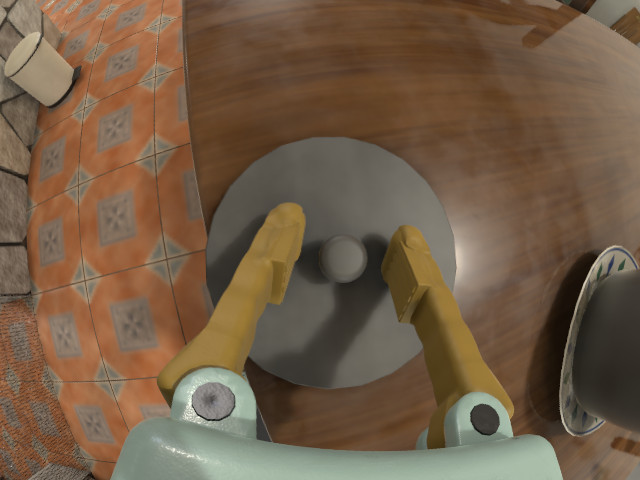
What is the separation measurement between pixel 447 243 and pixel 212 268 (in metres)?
0.129

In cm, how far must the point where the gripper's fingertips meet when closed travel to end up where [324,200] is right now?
2.8

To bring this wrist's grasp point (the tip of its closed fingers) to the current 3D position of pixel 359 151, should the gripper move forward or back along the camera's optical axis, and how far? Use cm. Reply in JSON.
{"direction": "forward", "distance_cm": 1.9}

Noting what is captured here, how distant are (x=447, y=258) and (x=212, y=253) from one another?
0.422 feet

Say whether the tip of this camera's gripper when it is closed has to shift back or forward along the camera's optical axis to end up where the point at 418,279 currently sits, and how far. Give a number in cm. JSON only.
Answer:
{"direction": "back", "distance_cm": 3.4}

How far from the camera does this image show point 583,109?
200 millimetres

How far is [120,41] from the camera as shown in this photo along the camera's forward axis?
974 mm

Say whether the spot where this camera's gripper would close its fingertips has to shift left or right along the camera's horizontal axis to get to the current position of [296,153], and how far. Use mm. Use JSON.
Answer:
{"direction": "left", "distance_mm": 25}

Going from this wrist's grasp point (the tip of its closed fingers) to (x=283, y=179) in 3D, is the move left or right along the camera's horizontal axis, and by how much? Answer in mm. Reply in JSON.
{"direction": "left", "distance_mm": 31}

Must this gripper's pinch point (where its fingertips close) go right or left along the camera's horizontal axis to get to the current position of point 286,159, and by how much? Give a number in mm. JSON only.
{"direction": "left", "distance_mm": 30}

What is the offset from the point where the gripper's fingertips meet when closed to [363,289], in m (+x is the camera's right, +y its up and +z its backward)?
(0.011, -0.024, -0.011)

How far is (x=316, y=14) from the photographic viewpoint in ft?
0.600

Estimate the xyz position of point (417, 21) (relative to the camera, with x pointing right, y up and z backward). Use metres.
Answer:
(0.085, 0.192, -0.190)

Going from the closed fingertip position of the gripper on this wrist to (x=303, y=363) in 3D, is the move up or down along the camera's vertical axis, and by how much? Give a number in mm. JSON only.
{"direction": "down", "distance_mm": 63}

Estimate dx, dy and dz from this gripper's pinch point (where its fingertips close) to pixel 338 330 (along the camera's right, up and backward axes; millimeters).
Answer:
(-2, -45, -7)

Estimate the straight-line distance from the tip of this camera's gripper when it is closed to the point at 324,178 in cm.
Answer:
3.9

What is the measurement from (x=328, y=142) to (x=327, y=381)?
0.426ft

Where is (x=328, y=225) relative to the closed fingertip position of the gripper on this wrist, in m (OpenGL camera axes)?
(-0.008, 0.009, -0.013)

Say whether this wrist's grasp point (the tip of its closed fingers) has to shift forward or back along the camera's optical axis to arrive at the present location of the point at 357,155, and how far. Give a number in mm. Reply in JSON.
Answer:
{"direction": "forward", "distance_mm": 19}

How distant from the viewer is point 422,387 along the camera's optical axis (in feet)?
0.509
